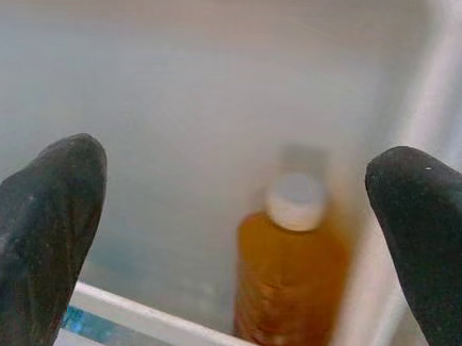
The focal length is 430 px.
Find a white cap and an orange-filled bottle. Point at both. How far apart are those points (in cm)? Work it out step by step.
White cap: at (296, 197), depth ≈ 22.6 cm
Orange-filled bottle: at (294, 253), depth ≈ 22.7 cm
Gap in the image plane ≈ 3.0 cm
Depth gap = 22.7 − 22.6 = 0.1 cm
Distance = √(gap in the image plane² + depth gap²) = √(3.0² + 0.1²) = 3.0 cm
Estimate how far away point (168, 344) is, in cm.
27.3
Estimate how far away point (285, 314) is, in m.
0.239
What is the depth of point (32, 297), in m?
0.064
